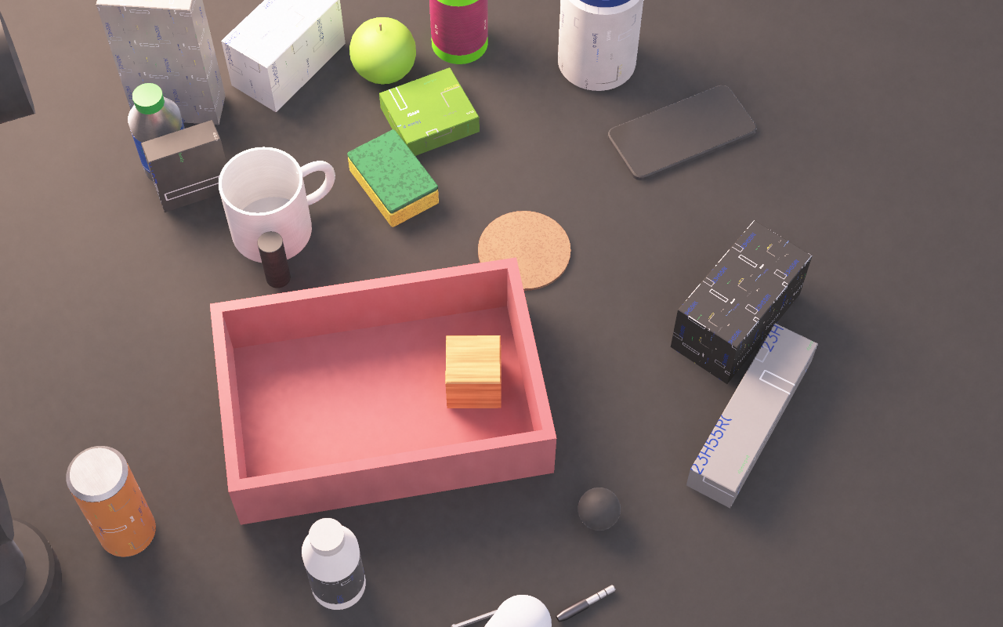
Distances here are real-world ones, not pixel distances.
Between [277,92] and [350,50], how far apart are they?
9.3 centimetres

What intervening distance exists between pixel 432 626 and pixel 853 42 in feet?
2.719

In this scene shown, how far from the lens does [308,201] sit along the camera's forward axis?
1.600 meters

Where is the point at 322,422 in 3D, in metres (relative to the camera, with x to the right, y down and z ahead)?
(-0.174, 0.106, 1.493)

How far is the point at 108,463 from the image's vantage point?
1.326m

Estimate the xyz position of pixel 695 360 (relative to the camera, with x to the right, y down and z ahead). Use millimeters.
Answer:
(193, 46, 1525)

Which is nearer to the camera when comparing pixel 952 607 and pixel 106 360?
pixel 952 607

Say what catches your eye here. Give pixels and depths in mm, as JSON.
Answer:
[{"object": "box", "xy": [186, 164], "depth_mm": 1572}]

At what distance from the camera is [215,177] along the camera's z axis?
1607 millimetres

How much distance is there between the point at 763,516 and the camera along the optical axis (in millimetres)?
1447

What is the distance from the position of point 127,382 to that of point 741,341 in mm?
602

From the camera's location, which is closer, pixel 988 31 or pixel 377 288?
pixel 377 288

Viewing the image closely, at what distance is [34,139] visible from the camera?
1.671 metres

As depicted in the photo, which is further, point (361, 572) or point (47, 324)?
point (47, 324)

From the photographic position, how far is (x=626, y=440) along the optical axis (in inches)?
58.55

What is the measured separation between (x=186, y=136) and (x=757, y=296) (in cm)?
59.6

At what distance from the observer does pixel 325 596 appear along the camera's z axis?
137.1 cm

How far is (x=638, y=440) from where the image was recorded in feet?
4.879
